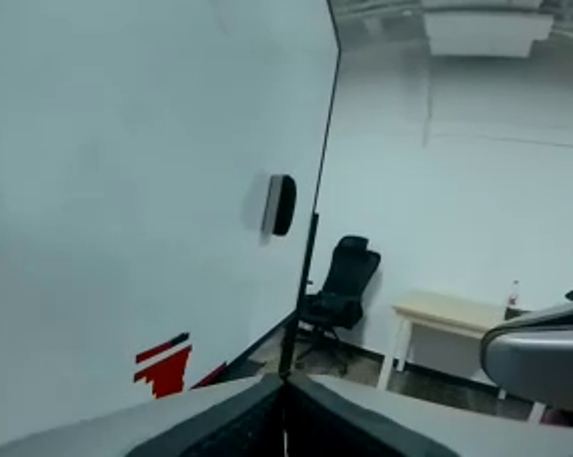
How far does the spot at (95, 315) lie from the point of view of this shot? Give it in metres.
Approx. 0.218 m.

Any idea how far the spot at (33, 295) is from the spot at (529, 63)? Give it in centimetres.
Approx. 327.6 cm.

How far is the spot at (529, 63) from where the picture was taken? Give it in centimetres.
Approx. 202.2 cm.

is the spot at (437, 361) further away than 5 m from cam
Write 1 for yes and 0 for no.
0

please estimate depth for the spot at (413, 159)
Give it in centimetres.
Approx. 249.3 cm.

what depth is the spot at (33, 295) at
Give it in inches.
Approx. 6.4 in.

